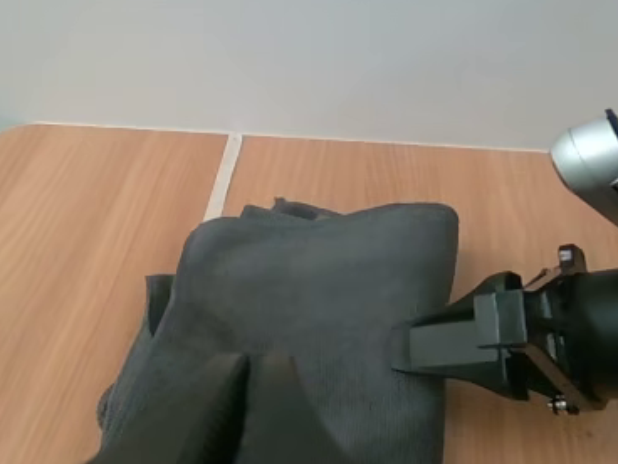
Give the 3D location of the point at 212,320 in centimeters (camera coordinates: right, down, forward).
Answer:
(-5.7, 5.2, 38.7)

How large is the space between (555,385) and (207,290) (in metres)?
0.205

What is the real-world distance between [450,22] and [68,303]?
1.025 feet

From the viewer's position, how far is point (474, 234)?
1.476 feet

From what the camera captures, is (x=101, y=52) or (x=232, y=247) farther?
(x=101, y=52)

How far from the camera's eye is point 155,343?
37.9 cm

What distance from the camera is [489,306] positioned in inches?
10.42

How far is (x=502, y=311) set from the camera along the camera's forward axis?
0.259 m

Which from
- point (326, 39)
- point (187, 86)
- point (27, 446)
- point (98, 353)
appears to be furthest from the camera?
point (187, 86)

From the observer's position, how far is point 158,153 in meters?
0.521

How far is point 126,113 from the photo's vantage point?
1.751 ft

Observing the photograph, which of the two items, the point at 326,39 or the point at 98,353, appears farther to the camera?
the point at 326,39

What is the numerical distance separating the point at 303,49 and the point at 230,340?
214 millimetres

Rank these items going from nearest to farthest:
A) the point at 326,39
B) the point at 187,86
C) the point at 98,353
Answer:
the point at 98,353 < the point at 326,39 < the point at 187,86

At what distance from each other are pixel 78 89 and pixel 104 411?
273 mm

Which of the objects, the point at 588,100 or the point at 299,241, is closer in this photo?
the point at 299,241

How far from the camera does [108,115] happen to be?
1.766 feet

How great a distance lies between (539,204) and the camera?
467 millimetres

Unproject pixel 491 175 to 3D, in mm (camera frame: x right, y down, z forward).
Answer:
(137, -43, 489)

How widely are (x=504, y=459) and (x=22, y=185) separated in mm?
393

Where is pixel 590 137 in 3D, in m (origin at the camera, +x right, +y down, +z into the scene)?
(0.107, -0.036, 0.244)

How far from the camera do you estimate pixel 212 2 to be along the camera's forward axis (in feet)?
1.460

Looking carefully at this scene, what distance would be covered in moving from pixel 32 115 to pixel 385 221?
0.330 m
